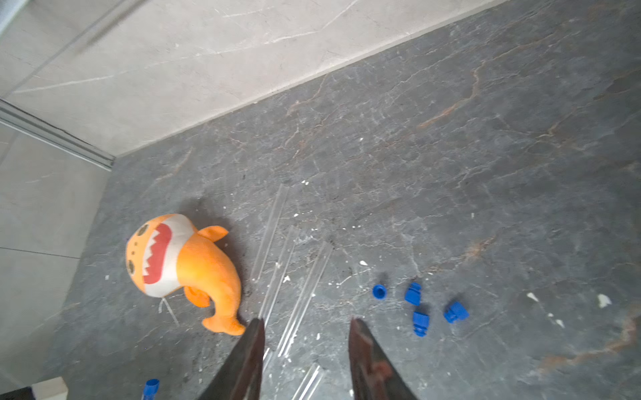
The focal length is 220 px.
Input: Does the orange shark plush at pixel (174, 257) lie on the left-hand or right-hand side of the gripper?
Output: Left.
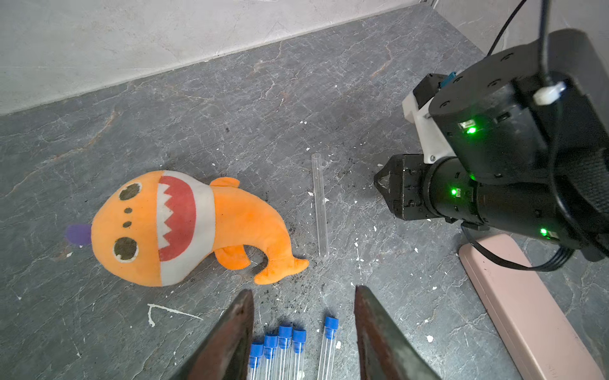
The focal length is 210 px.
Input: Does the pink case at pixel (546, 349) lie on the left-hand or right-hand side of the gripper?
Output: Right.
